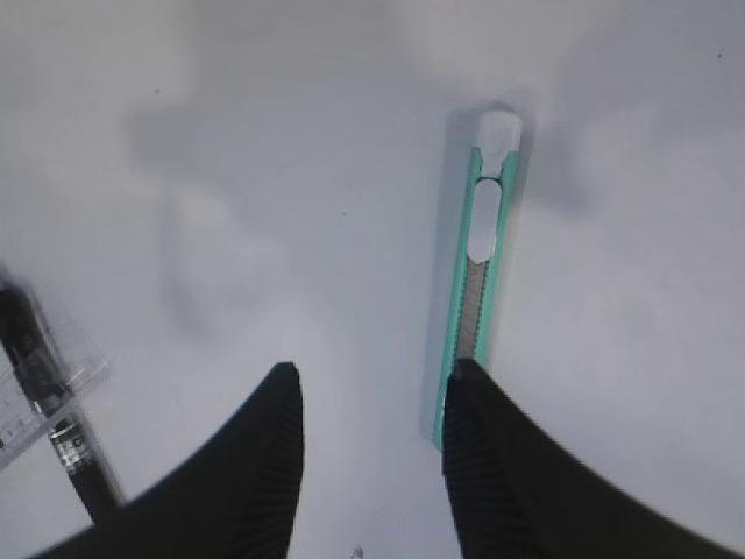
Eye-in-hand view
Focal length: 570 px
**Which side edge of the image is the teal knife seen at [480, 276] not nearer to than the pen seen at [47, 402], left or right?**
Left

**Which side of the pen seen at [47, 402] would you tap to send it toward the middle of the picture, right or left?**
Left

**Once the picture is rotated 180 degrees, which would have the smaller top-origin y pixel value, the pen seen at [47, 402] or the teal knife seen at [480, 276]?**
The pen

